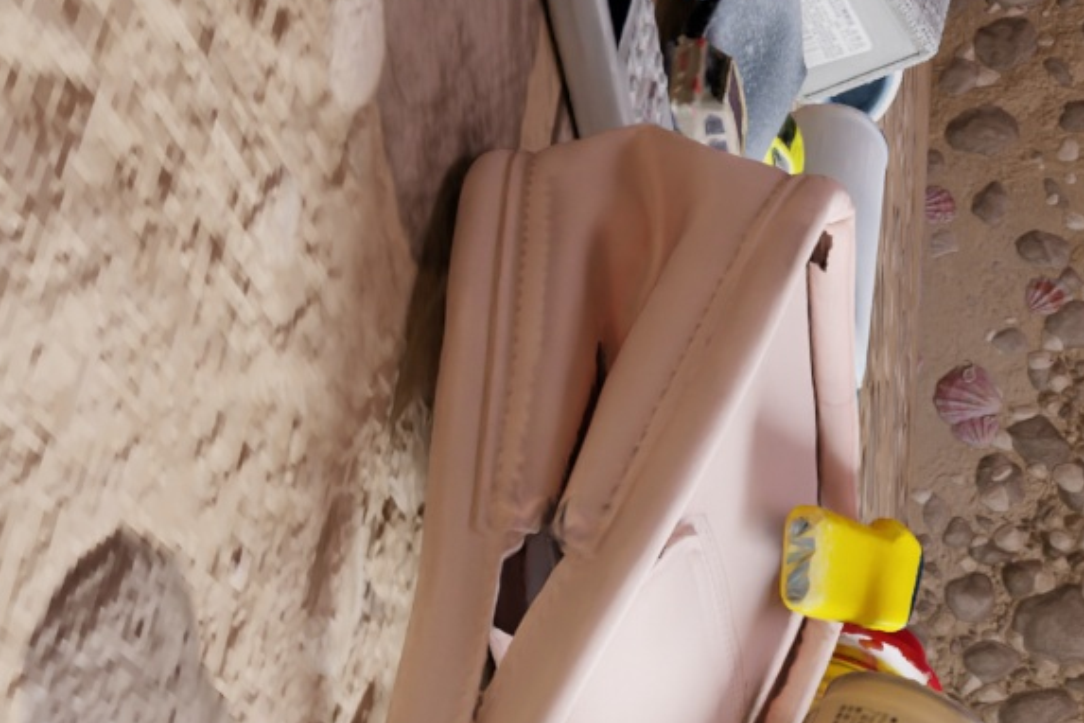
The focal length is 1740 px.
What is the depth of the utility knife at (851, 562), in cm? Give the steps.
Opposite edges: (781, 557), (920, 581)
Real span across the line of sight ≈ 3.9 cm
Span in pixels = √((920 − 781)² + (581 − 557)²) = 141 px
Depth = focal length × real span / span in pixels = 1740 × 3.9 / 141 = 48.1 cm
